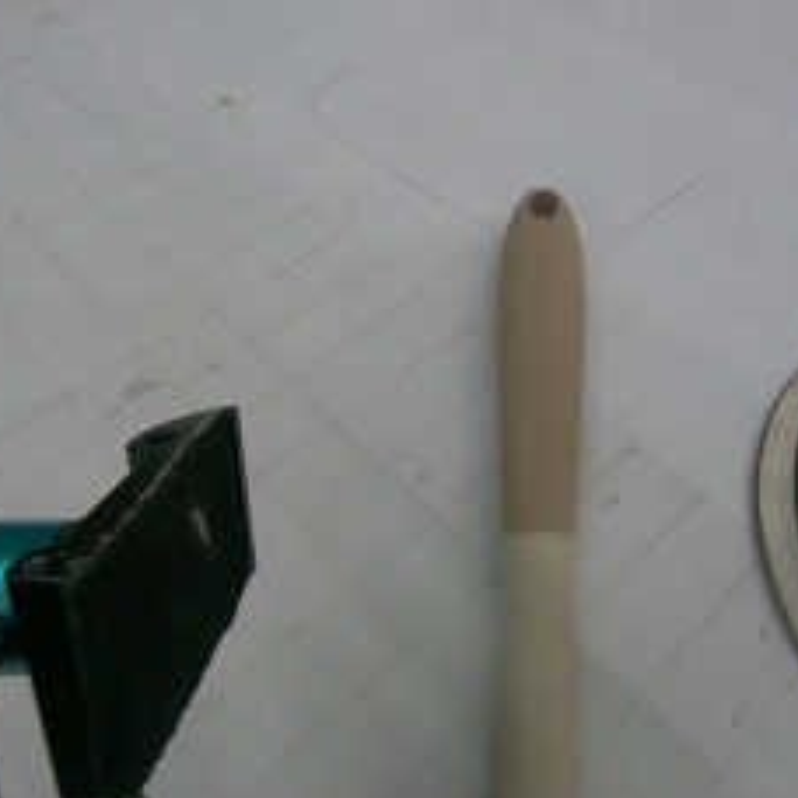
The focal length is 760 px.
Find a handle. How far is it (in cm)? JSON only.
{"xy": [540, 404], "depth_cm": 17.7}
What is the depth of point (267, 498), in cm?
18.1
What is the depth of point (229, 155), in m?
0.272
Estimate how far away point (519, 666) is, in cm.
15.0
